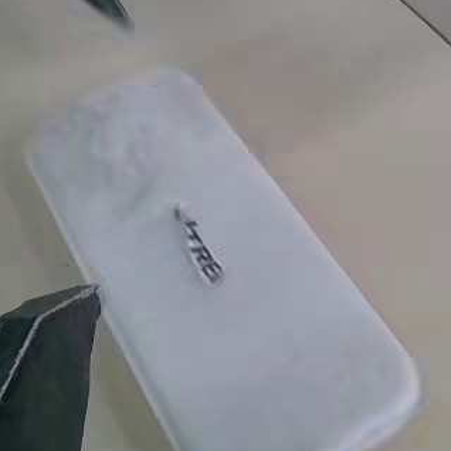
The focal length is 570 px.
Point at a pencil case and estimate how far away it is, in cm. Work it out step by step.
Location: (221, 287)
Edges: (118, 345), (303, 219)
Size in the image = sqrt((303 - 118)^2 + (345 - 219)^2) = 224 px
Real size: about 9.5 cm
Distance = focal length * real size / size in the image = 570 * 9.5 / 224 = 24.2 cm
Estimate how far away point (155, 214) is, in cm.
25.3
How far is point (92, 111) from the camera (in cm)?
28.6
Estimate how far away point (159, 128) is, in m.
0.278
